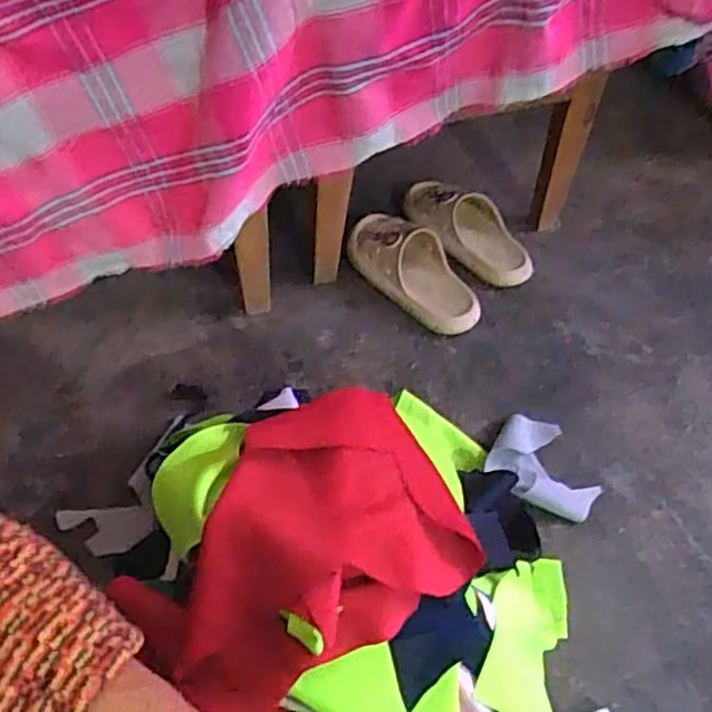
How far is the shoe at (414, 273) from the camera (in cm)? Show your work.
Edge pixels: (356, 223), (479, 320)
True size across the view ≈ 20.8 cm
Size in the image = √((479 - 356)² + (320 - 223)²) = 157 px
Focal length ≈ 760 px
Distance = focal length · true size / size in the image = 760 · 20.8 / 157 = 100.7 cm
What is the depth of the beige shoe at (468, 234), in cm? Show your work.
Edge pixels: (418, 182), (527, 280)
True size across the view ≈ 20.9 cm
Size in the image = √((527 - 418)² + (280 - 182)²) = 147 px
Distance = focal length · true size / size in the image = 760 · 20.9 / 147 = 108.1 cm
